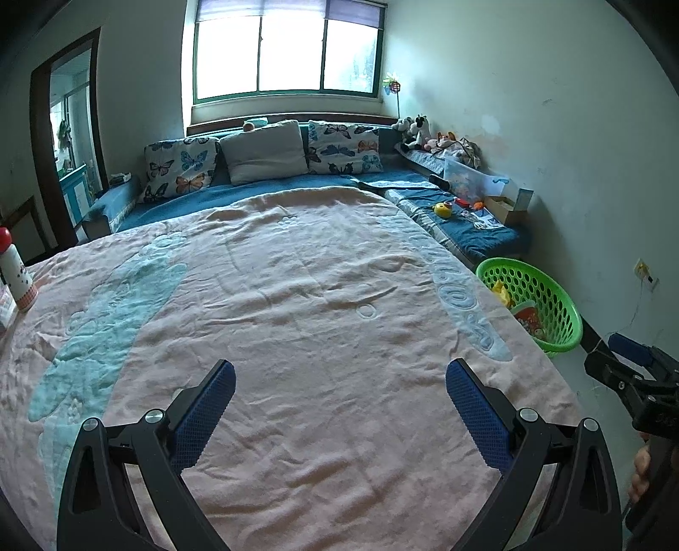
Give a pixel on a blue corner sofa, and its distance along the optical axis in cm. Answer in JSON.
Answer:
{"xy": [475, 237], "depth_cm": 118.4}

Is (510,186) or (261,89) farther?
(261,89)

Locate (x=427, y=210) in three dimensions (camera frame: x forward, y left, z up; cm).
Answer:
(138.0, -50.0, 44.5)

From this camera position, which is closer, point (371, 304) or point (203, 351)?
point (203, 351)

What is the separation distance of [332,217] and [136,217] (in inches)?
56.43

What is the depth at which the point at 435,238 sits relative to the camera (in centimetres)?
125.4

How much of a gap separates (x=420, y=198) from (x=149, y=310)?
155.2 cm

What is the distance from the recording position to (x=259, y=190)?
1.521 m

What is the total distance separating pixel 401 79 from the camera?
2035mm

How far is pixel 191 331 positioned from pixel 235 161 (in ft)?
5.826

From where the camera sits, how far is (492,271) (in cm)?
51.0

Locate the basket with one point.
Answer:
(565, 305)

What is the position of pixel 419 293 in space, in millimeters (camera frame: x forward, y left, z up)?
(352, -111, -8)

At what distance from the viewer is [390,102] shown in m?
2.318

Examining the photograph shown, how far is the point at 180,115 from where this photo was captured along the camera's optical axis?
55.46 inches

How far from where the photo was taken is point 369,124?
2.185 m

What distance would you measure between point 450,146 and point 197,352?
7.104 feet

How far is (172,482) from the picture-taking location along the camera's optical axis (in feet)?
0.130

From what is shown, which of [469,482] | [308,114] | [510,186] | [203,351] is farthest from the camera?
[308,114]
